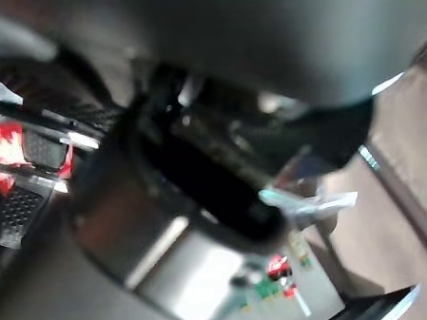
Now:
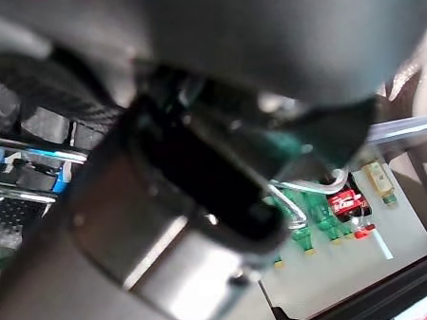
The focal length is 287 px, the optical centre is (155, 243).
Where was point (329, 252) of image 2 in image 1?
[261, 309]
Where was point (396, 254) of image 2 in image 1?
[313, 311]
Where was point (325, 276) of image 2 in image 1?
out of view
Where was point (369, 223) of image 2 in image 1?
[291, 283]
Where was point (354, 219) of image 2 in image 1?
[282, 279]
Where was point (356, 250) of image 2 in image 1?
[281, 308]
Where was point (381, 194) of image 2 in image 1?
[299, 258]
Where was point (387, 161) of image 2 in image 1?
[301, 230]
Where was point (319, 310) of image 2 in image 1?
out of view
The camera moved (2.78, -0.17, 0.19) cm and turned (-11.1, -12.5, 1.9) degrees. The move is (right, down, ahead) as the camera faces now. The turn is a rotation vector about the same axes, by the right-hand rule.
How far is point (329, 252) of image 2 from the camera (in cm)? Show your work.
Match in image 1: (261, 309)
Lens distortion: small
Corrected for the turn = (261, 309) rotated by (11.1, 12.5, -1.9) degrees = (337, 251)
Shift in x = 337 - 329 = 8 px, too small to triangulate
Depth: about 93.7 cm
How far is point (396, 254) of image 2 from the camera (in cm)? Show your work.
Match in image 1: (313, 311)
Lens distortion: small
Corrected for the turn = (313, 311) rotated by (11.1, 12.5, -1.9) degrees = (403, 253)
Shift in x = 403 - 396 = 7 px, too small to triangulate
Depth: about 100.4 cm
